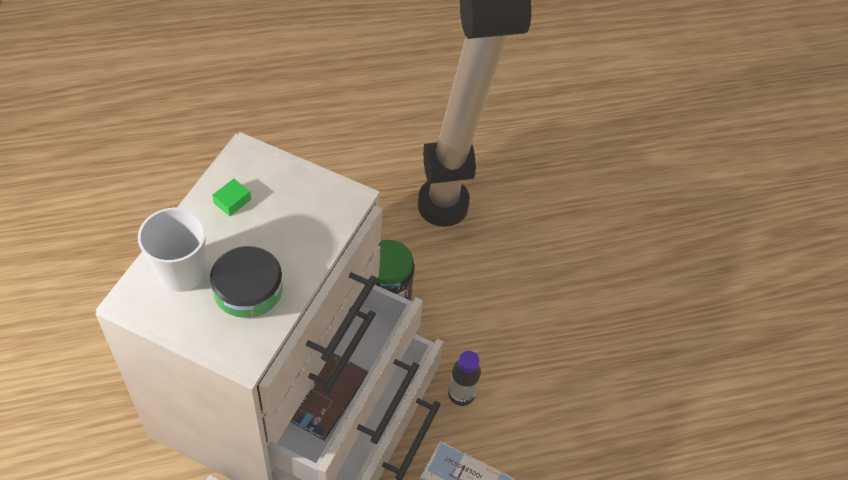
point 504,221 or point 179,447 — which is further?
point 504,221

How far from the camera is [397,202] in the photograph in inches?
68.30

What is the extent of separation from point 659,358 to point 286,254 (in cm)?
69.3

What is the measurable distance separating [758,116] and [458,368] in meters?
0.876

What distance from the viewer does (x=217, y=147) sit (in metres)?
1.778

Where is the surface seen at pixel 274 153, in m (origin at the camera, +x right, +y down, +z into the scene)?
(-0.201, -0.116, 1.308)

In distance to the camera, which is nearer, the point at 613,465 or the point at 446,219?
the point at 613,465

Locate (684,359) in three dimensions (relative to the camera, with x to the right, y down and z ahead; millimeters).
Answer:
(427, 196, 1594)

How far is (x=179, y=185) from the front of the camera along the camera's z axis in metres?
1.724

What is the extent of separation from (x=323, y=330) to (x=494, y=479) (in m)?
0.344

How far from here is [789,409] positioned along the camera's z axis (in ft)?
5.101

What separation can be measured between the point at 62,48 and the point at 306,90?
19.07 inches

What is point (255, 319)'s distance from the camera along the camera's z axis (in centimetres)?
116.4

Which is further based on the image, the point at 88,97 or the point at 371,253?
the point at 88,97

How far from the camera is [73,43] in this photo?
6.234ft

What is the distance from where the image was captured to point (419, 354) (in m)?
1.531

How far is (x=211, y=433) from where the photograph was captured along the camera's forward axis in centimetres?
130.4
